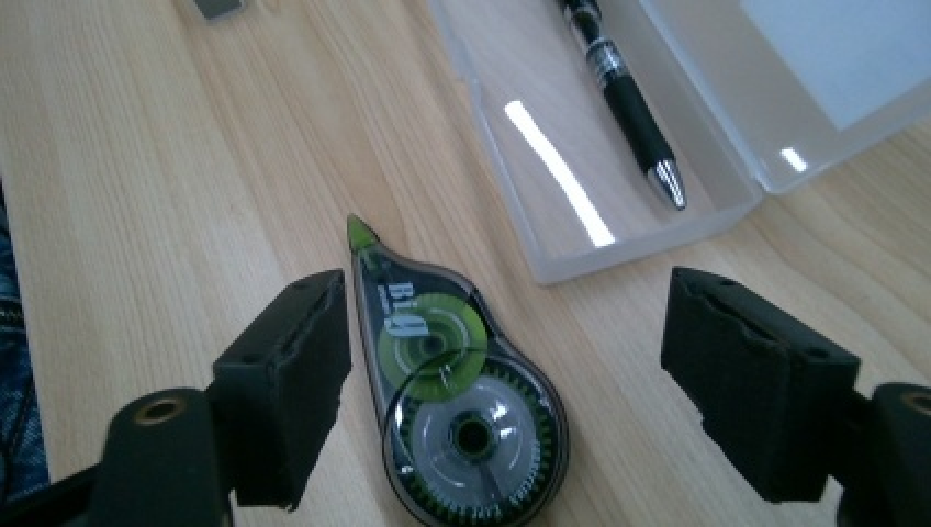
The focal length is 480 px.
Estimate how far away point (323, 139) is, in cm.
18.3
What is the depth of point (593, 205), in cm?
16.5
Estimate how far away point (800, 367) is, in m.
0.065
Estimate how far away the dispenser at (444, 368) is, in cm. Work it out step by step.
Real size: about 4.4 cm
Endpoints: (369, 382), (520, 355)
Size in the image = sqrt((520 - 369)^2 + (382 - 355)^2) = 153 px
Depth = focal length * real size / size in the image = 480 * 4.4 / 153 = 13.8 cm
